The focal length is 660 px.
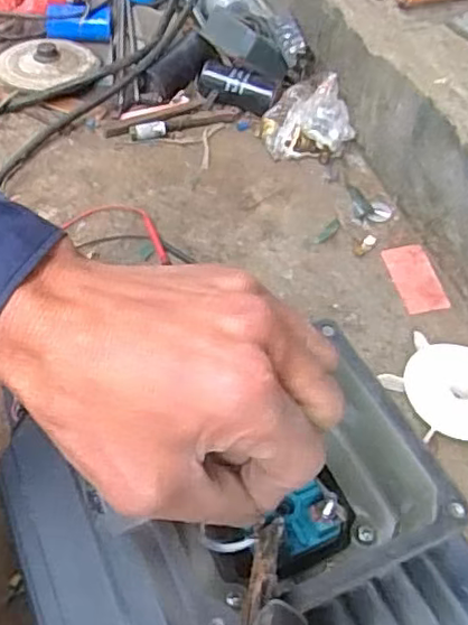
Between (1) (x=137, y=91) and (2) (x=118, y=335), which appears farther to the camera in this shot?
(1) (x=137, y=91)

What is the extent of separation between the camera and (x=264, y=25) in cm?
90.0

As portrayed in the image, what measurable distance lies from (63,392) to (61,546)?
0.17m

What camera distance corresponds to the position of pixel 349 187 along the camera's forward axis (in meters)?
0.84

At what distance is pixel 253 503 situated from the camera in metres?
0.26

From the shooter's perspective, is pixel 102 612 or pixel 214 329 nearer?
pixel 214 329

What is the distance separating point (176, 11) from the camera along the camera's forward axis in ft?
3.30

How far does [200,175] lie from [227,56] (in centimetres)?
17.6

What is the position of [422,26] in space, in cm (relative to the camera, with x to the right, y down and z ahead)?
(22.7, -34.4, 78.0)

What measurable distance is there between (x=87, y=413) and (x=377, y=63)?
67.8 cm

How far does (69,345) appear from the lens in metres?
0.22

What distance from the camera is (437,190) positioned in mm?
730

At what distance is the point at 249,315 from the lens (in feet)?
0.75

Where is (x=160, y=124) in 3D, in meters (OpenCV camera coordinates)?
(-0.099, -0.254, 0.877)

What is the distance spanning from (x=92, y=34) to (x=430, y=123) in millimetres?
564

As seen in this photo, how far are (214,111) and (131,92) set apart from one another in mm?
123

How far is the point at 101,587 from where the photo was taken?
0.35m

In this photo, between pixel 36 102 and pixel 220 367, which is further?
pixel 36 102

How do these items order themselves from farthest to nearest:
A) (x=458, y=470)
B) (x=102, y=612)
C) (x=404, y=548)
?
1. (x=458, y=470)
2. (x=102, y=612)
3. (x=404, y=548)

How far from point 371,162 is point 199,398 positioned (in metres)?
0.70

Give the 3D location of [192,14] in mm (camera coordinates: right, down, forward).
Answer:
(-63, -452, 968)

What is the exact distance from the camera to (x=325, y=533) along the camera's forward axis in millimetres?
300

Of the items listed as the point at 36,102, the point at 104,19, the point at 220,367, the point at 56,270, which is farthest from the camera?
the point at 104,19
